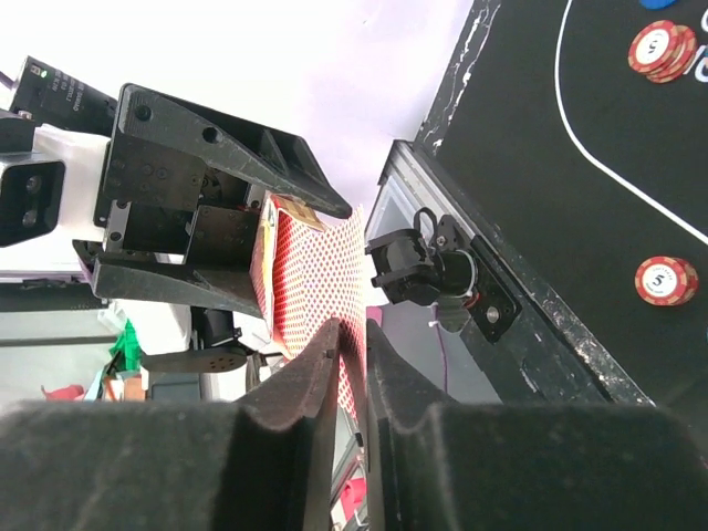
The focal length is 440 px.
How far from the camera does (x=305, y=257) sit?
179 mm

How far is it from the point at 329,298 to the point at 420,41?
2.125ft

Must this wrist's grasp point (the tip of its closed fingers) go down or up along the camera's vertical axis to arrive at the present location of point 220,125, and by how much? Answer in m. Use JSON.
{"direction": "up", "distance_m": 0.095}

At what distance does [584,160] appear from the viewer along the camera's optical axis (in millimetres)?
437

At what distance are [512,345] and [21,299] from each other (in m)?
0.827

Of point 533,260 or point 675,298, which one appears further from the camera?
point 533,260

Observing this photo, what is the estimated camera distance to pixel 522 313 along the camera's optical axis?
20.32 inches

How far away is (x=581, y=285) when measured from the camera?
0.439 meters

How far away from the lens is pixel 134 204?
0.243 m

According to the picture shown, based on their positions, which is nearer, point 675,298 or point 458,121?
point 675,298

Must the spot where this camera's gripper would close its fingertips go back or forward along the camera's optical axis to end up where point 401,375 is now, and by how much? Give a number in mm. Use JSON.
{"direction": "back", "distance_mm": 56}

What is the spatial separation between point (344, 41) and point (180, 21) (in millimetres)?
228

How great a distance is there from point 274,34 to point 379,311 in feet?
1.638

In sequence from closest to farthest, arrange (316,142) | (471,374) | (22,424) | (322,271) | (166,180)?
1. (22,424)
2. (322,271)
3. (166,180)
4. (471,374)
5. (316,142)

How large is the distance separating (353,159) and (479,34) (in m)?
0.294

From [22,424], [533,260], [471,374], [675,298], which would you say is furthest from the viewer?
[471,374]

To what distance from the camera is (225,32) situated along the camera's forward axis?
0.586m

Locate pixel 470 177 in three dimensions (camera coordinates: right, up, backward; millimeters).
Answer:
(162, 128, -603)

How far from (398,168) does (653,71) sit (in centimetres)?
45.7

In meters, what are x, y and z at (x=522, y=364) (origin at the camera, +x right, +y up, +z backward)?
(0.199, -0.112, -0.512)

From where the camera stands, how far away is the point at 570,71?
0.454m

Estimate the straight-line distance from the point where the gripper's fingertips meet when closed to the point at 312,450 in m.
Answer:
0.080

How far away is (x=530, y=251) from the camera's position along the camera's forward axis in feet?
1.648

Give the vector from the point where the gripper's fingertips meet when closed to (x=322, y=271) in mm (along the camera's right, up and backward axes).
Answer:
(-10, 19, -12)

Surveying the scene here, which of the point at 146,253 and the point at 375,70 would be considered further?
the point at 375,70

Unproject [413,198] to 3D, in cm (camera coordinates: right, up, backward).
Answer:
(10.0, 12.2, -74.2)

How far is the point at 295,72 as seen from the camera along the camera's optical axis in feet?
2.143
